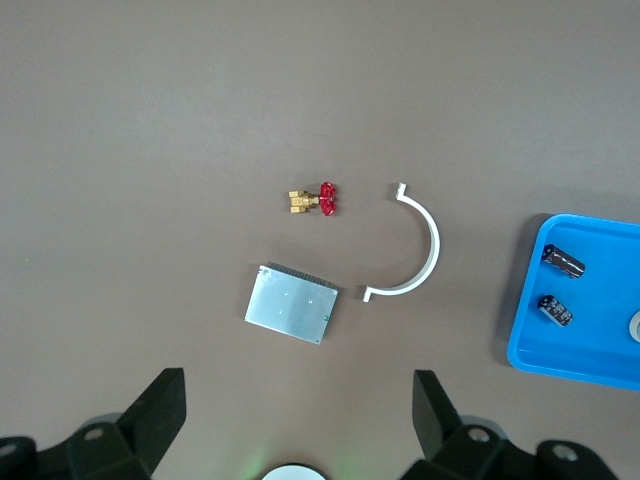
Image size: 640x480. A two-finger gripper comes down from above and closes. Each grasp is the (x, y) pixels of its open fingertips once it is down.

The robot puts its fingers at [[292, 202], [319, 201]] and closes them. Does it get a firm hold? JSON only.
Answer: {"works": false, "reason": "finger_hits_object"}

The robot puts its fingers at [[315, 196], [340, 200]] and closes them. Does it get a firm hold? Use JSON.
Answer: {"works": true}

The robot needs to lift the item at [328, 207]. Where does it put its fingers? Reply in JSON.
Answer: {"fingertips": [[313, 198], [341, 198]]}

